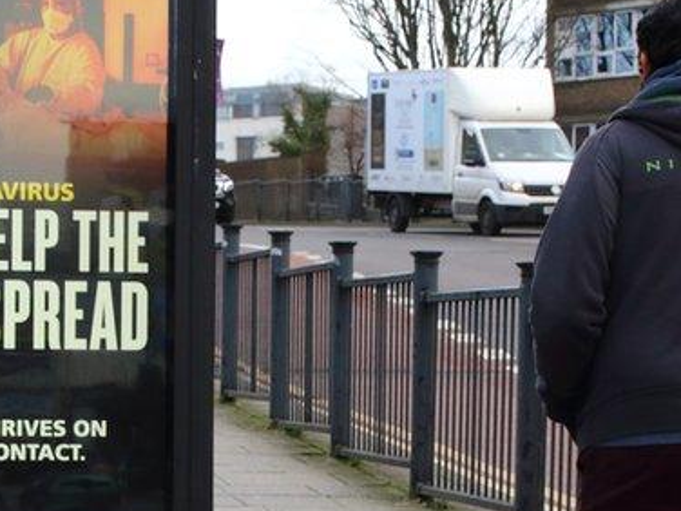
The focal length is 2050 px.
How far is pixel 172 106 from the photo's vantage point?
193 inches

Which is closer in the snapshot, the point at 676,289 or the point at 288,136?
the point at 676,289

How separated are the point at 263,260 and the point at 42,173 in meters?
9.46

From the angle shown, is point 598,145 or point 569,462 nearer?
point 598,145

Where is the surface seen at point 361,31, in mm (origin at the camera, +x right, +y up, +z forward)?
(611, 6656, 61364)

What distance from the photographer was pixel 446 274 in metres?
24.7

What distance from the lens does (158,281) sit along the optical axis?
493 cm

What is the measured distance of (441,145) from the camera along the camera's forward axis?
129 ft

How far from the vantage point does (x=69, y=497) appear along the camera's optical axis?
490 centimetres

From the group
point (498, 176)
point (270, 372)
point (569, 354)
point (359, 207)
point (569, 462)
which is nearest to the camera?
point (569, 354)

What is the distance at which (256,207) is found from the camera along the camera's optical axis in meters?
66.1

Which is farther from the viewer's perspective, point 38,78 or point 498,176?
point 498,176

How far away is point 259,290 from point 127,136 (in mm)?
9414

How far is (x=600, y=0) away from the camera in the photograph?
202 feet

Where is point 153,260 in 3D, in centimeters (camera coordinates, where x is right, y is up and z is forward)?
(-45, -1, 493)

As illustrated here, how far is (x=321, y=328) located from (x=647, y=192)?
8.06 meters

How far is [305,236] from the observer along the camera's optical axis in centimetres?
3792

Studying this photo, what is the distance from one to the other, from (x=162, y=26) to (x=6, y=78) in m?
0.40

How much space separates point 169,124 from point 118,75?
0.55 feet

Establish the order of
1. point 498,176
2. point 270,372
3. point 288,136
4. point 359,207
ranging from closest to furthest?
point 270,372, point 498,176, point 359,207, point 288,136

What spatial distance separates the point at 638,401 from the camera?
4.41 meters

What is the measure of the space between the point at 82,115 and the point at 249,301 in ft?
31.8

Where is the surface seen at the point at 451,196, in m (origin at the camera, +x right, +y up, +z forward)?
(2.09, 1.11, 38.92)
